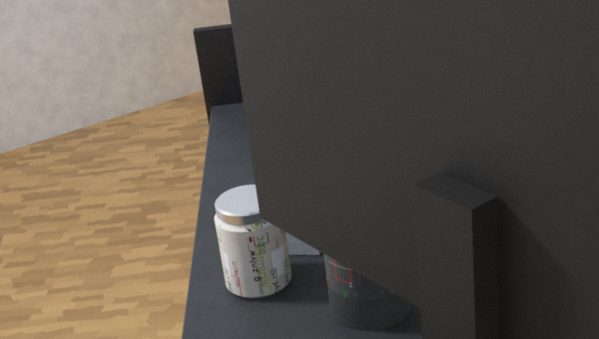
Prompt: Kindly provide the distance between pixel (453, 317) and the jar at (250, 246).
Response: Straight line: 38cm.

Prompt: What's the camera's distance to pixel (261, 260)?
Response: Approximately 100cm.

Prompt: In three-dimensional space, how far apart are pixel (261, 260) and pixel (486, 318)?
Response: About 40cm apart.

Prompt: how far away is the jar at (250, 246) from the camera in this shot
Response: Somewhere near 99cm.

